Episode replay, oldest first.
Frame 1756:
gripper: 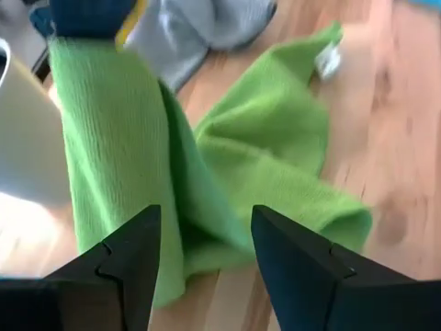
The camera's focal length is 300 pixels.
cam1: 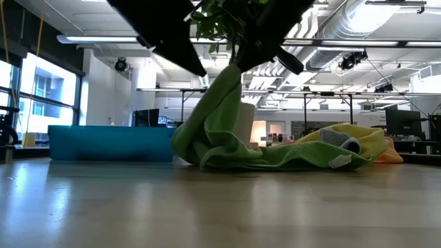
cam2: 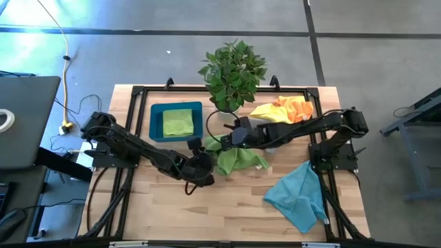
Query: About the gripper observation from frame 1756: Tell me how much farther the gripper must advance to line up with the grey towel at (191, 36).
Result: roughly 29.4 cm
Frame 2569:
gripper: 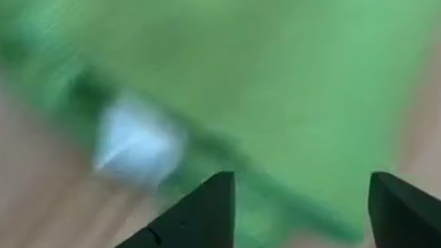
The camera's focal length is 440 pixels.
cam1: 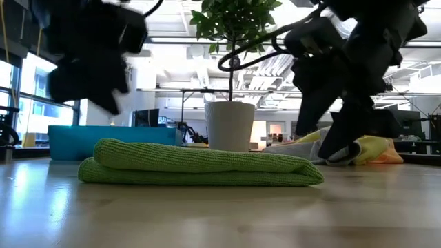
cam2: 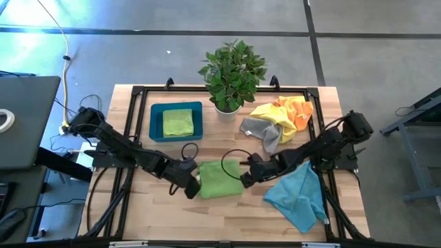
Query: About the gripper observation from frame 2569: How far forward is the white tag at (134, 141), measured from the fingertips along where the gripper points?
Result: roughly 4.9 cm
